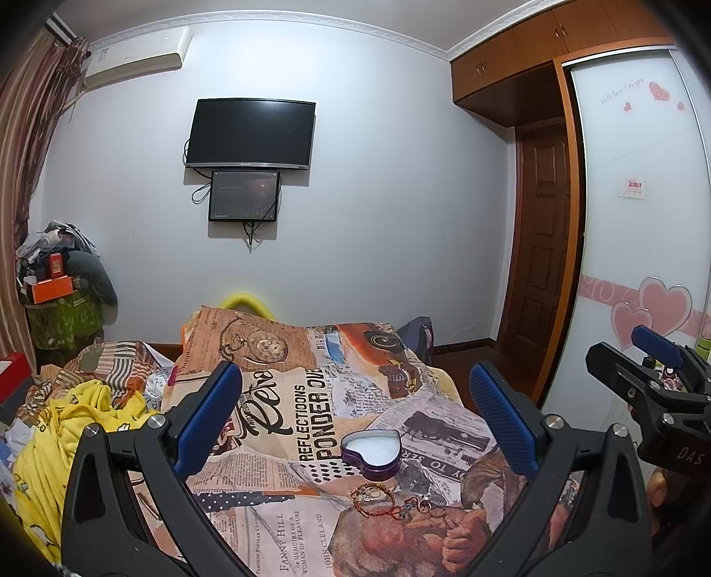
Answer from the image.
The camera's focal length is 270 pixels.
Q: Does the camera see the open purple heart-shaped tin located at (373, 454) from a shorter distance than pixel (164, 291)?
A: Yes
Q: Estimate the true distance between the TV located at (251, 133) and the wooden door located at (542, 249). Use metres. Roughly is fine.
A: About 2.2m
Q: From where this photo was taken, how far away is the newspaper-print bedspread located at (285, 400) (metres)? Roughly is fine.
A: About 0.5m
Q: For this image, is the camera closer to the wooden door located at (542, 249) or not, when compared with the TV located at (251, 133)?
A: No
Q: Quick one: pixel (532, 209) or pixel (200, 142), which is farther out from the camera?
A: Pixel (532, 209)
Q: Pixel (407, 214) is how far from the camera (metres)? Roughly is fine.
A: About 1.8m
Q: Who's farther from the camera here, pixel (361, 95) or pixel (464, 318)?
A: Pixel (464, 318)
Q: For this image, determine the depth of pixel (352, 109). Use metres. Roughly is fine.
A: About 1.5m
